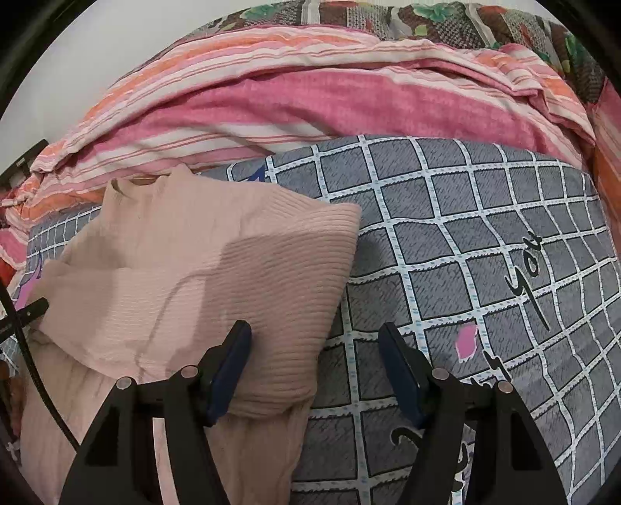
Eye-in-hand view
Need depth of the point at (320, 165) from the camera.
Measured from the camera, the point at (320, 165) is 186mm away.
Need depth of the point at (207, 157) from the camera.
Measured from the camera, the point at (207, 157) is 220mm away.
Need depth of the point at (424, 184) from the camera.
Measured from the camera, the point at (424, 184) is 166mm away.
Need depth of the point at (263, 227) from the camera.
Measured from the camera, the point at (263, 227) is 170mm away.
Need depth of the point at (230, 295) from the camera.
Measured from the camera, the point at (230, 295) is 131mm away.
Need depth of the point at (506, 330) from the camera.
Measured from the camera, the point at (506, 330) is 111mm away.
